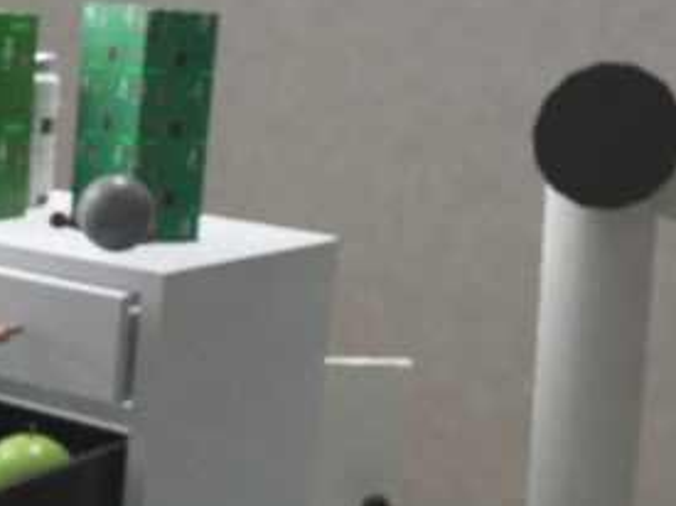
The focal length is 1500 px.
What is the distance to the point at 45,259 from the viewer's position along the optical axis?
1071 mm

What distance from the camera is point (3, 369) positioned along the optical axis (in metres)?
1.082

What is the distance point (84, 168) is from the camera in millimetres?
1170

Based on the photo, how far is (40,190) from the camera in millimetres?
1263

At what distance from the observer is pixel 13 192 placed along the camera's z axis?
47.13 inches

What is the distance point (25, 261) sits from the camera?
107.9 centimetres
